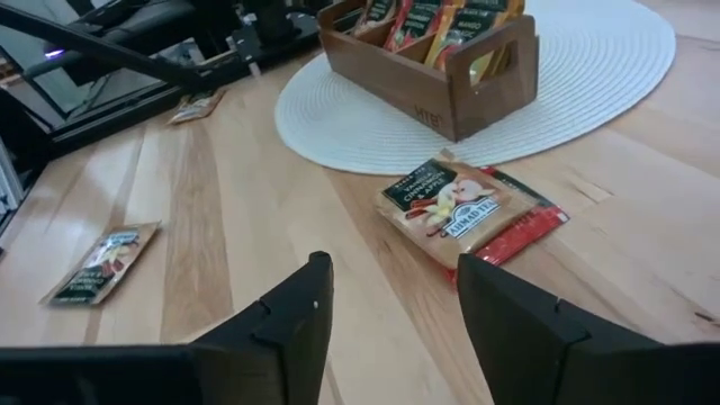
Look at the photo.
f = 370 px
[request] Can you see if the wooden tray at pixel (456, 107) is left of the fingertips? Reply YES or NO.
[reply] NO
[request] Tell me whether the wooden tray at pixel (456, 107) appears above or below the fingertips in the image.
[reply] above
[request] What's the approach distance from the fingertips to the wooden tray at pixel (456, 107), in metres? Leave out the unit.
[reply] 0.166
